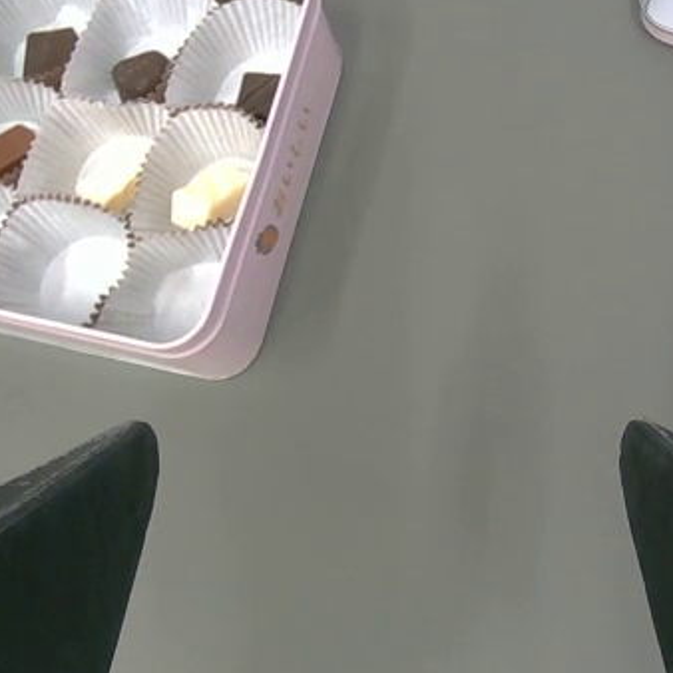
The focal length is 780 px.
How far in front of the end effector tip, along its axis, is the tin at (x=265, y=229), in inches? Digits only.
6.6
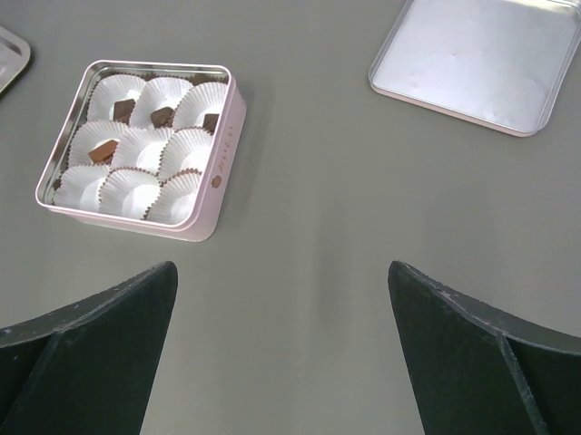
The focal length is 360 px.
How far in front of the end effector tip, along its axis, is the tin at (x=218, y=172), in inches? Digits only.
7.6
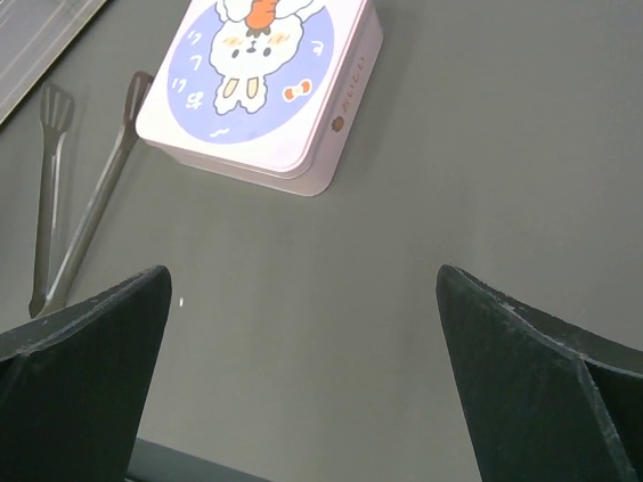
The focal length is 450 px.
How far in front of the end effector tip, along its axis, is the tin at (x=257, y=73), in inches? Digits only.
9.6
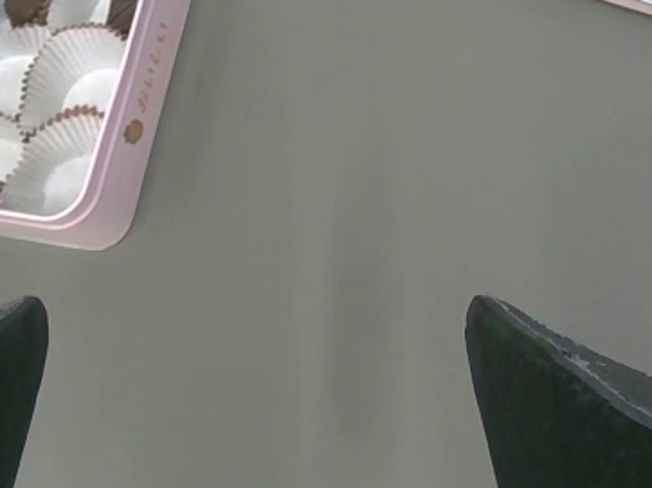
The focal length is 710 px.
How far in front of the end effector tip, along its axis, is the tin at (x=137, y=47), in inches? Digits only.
8.5
